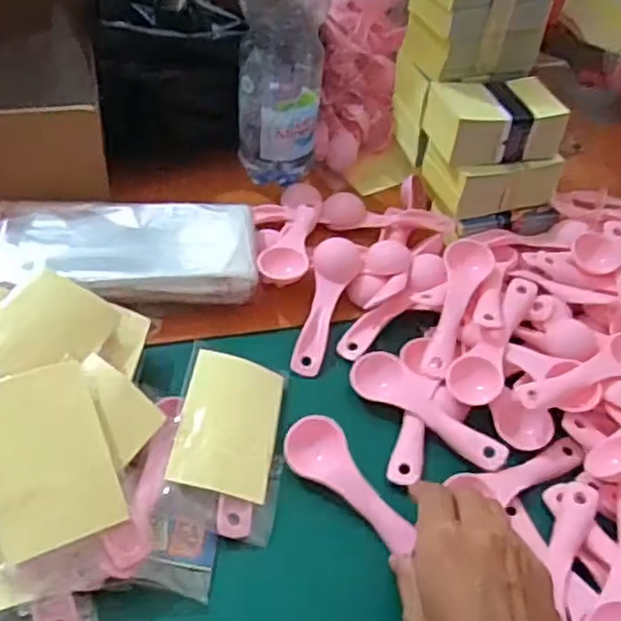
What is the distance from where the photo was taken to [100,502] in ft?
1.19

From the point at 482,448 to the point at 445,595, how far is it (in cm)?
13.3

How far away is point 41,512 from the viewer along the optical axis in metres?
0.35

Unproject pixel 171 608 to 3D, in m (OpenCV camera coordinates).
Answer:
(-0.074, 0.158, 0.372)

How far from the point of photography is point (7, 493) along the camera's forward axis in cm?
35.3

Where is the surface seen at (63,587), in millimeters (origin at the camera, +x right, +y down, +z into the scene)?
(-125, 139, 354)

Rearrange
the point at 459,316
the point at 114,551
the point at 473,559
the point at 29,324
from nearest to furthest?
the point at 473,559
the point at 114,551
the point at 29,324
the point at 459,316

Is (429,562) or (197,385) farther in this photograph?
(197,385)

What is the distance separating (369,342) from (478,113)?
0.19m

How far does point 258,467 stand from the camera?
0.42 metres

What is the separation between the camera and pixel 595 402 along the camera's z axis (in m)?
0.45

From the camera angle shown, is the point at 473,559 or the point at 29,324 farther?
the point at 29,324

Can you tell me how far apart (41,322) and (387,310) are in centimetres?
23.5

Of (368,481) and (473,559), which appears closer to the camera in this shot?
(473,559)

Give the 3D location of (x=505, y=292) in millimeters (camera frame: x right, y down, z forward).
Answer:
(144, -14, 507)

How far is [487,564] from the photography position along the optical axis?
1.049ft

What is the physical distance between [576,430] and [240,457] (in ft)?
0.71

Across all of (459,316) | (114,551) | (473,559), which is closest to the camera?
(473,559)

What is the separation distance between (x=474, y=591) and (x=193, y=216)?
0.33m

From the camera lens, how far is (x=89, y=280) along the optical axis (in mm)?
445

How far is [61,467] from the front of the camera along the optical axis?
1.189 feet

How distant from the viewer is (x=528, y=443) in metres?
0.46

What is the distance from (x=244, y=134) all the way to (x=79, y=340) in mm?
249
